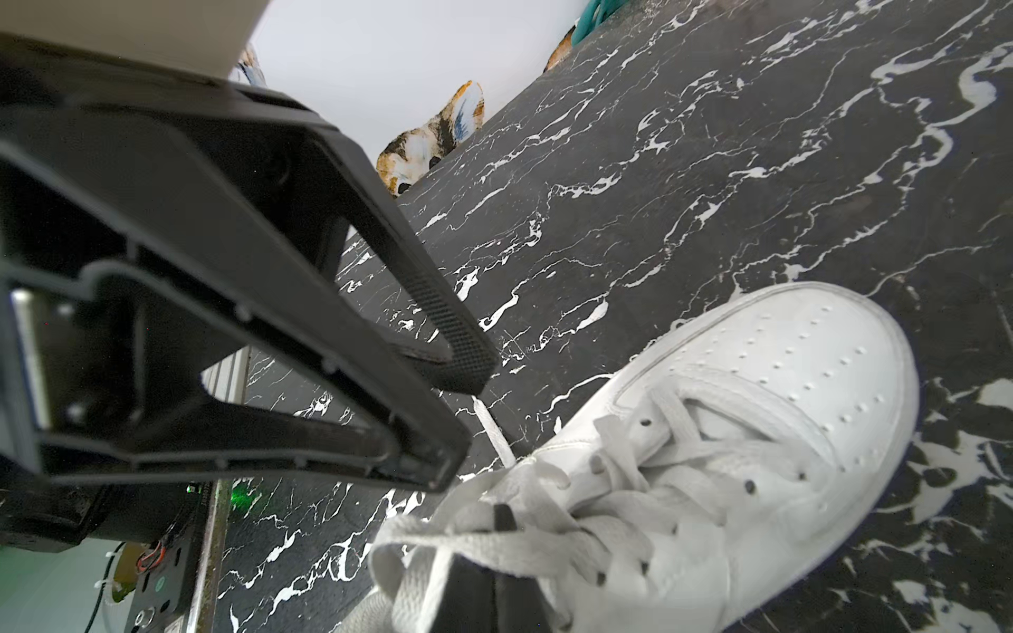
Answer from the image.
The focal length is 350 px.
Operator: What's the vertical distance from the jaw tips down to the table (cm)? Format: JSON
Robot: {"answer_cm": 11.3}
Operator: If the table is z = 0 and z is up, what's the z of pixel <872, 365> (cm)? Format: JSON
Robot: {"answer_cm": 5.3}
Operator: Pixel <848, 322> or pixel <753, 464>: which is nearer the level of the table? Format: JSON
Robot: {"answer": "pixel <848, 322>"}
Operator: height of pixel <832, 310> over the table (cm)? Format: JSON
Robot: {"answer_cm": 5.3}
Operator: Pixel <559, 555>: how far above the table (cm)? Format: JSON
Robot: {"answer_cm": 10.2}
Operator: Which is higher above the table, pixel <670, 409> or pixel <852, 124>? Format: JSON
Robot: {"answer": "pixel <670, 409>"}
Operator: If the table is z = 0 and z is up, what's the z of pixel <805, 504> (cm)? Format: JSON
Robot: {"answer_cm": 6.5}
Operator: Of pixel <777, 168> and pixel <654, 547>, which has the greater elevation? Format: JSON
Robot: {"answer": "pixel <654, 547>"}
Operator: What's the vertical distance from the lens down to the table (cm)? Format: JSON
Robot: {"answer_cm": 20.7}
